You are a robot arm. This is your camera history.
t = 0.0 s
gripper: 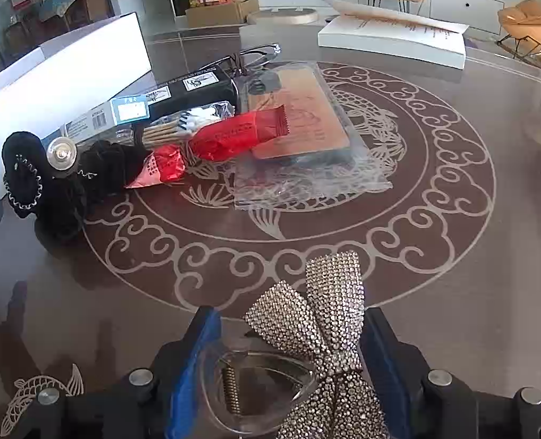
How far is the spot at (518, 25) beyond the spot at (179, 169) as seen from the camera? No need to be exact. 936 mm
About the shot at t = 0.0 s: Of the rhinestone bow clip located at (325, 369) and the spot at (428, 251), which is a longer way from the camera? the spot at (428, 251)
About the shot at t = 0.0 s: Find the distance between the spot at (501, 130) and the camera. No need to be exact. 246 mm
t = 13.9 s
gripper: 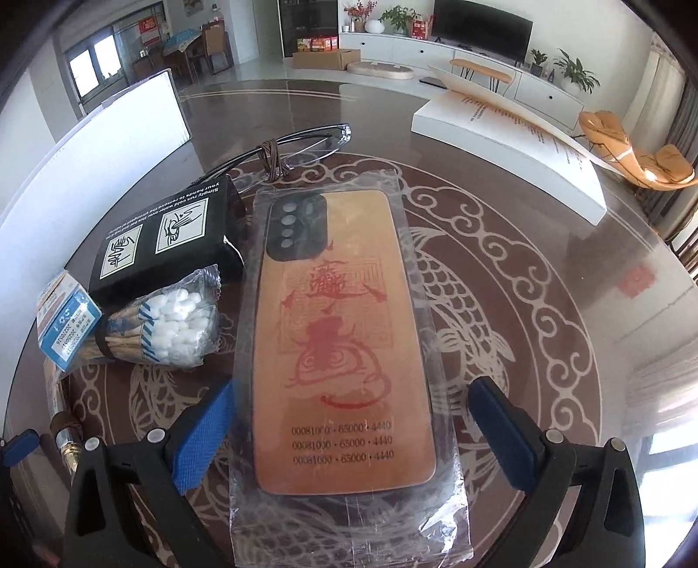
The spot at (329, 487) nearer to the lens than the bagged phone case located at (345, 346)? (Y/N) Y
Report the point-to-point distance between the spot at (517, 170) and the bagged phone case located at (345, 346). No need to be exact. 221 mm
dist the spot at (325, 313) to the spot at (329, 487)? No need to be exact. 73 mm
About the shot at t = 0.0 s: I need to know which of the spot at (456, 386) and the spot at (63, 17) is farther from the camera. the spot at (63, 17)
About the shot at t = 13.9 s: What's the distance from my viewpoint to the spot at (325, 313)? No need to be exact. 118 mm
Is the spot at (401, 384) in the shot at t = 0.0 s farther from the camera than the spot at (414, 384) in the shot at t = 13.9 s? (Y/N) N
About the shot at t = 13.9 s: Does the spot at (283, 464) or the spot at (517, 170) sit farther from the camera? the spot at (517, 170)
